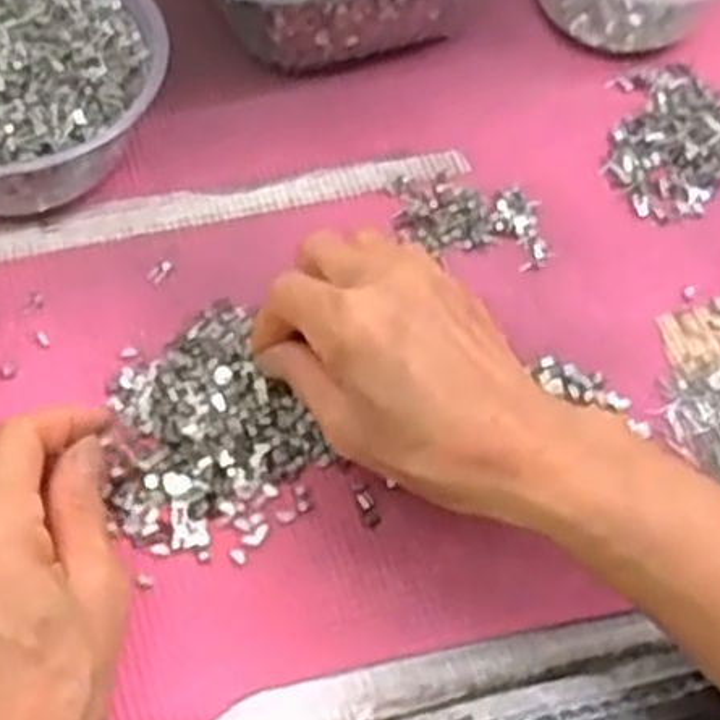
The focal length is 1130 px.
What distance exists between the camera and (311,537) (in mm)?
422

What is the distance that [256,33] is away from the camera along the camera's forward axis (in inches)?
20.52

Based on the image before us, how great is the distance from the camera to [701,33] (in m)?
0.57

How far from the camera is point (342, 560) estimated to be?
16.54 inches

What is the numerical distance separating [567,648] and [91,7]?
0.32 m

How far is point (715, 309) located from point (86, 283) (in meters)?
0.27

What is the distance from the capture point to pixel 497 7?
0.56m

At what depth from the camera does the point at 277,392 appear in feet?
1.45

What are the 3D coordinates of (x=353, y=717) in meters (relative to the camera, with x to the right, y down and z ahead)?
(-0.003, 0.122, 0.391)

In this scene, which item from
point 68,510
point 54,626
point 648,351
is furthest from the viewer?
point 648,351

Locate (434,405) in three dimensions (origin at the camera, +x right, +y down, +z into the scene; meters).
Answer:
(0.024, 0.015, 0.369)

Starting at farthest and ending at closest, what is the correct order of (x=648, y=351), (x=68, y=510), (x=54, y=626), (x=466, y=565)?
(x=648, y=351)
(x=466, y=565)
(x=68, y=510)
(x=54, y=626)

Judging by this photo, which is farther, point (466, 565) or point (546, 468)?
point (466, 565)

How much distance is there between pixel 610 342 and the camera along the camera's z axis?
0.48 meters

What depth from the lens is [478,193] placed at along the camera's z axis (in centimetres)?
50.5

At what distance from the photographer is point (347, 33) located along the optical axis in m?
0.51

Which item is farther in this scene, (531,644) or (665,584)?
(531,644)

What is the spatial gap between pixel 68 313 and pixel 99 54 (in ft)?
0.36

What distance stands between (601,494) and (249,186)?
227 mm

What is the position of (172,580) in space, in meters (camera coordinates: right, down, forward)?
(-0.068, 0.079, 0.407)

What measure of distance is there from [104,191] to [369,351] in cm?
18.3

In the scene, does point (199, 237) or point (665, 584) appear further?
point (199, 237)

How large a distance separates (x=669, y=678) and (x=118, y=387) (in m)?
0.23
